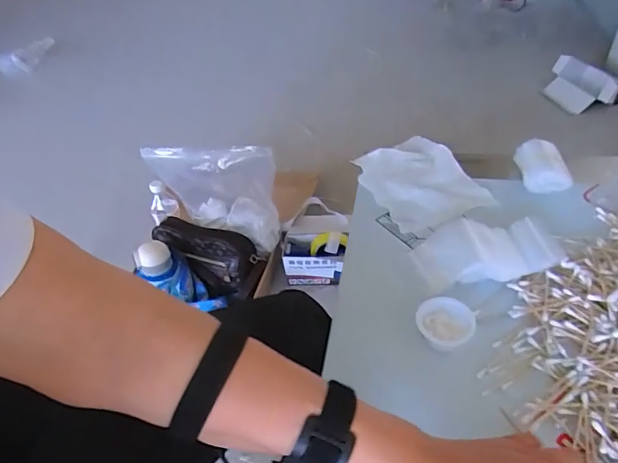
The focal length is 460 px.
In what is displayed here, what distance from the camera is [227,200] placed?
1061 millimetres

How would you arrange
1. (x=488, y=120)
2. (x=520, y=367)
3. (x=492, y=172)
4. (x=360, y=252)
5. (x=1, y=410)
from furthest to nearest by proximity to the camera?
1. (x=488, y=120)
2. (x=492, y=172)
3. (x=360, y=252)
4. (x=520, y=367)
5. (x=1, y=410)

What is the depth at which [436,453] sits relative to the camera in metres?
0.30

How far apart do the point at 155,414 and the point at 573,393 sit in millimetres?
340

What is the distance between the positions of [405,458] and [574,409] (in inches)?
7.07

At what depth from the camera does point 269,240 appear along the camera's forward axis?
109.4cm

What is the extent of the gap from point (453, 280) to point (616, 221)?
0.23 meters

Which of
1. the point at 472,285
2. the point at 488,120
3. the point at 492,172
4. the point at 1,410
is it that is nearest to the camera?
the point at 1,410

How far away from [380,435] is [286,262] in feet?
2.53

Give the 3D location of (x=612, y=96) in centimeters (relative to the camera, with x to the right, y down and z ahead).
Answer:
(101.2, -45.1, 148.7)

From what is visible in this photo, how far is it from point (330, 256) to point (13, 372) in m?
0.82

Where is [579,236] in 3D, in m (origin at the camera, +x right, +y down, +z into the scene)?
(0.315, 0.006, 0.519)

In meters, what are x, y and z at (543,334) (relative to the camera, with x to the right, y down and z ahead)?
(0.225, 0.099, 0.431)

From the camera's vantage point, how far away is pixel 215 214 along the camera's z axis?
1088mm

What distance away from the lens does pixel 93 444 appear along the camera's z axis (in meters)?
0.39

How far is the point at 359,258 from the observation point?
0.56 meters

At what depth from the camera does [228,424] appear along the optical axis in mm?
289

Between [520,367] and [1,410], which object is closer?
[1,410]

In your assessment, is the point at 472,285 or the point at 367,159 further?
the point at 367,159

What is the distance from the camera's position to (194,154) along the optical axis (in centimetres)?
95.1

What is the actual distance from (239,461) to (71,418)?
20.69 inches

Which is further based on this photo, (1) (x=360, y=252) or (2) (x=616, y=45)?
(2) (x=616, y=45)

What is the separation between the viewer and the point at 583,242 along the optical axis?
50.9cm
